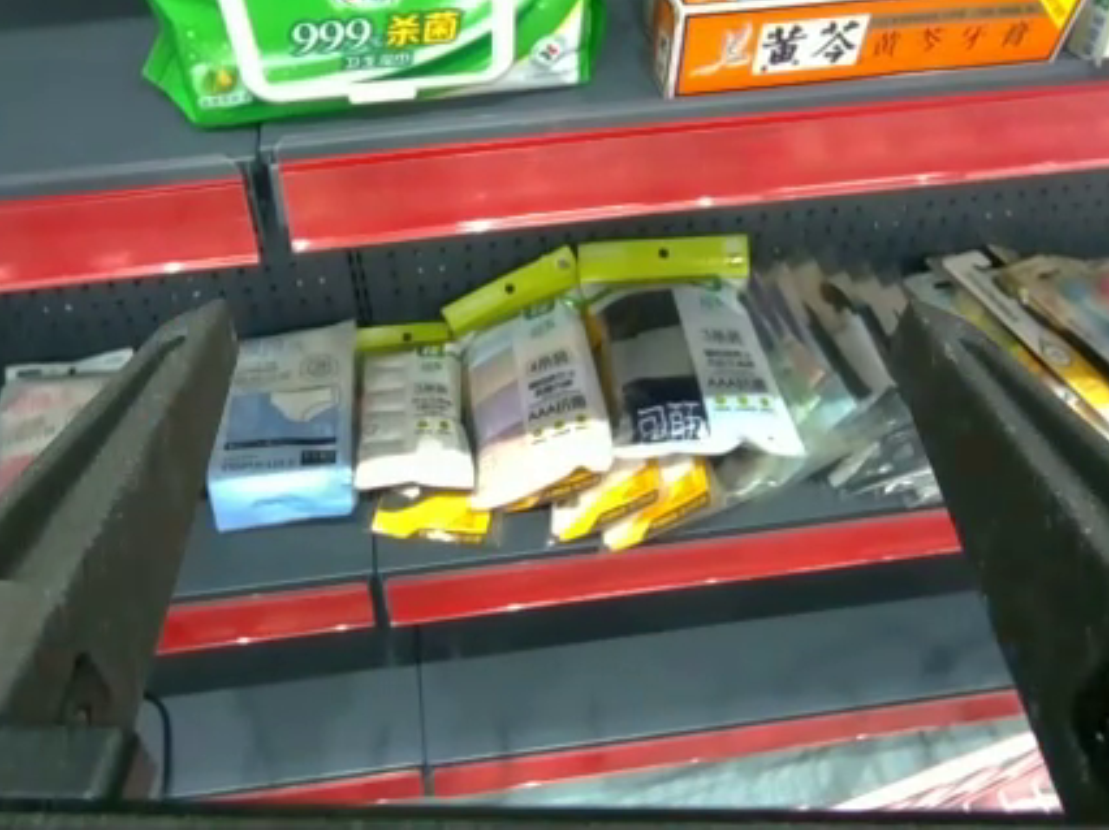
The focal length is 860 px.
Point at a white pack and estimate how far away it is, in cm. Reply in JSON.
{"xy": [412, 438], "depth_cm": 70.9}
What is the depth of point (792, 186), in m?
0.390
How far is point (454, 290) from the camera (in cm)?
79.3
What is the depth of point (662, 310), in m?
0.724
